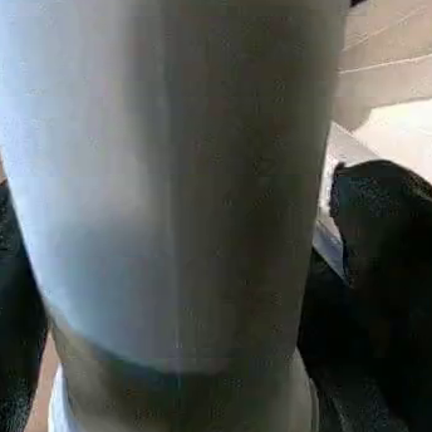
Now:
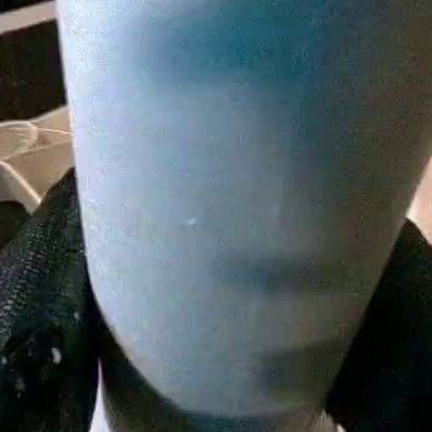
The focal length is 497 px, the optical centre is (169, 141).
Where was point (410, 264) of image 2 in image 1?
on the gripper
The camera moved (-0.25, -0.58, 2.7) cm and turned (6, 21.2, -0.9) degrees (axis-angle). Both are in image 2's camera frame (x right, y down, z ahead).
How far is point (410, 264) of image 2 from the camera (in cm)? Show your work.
Match in image 1: it moves with the camera, so can't triangulate
Depth ≈ 7.5 cm
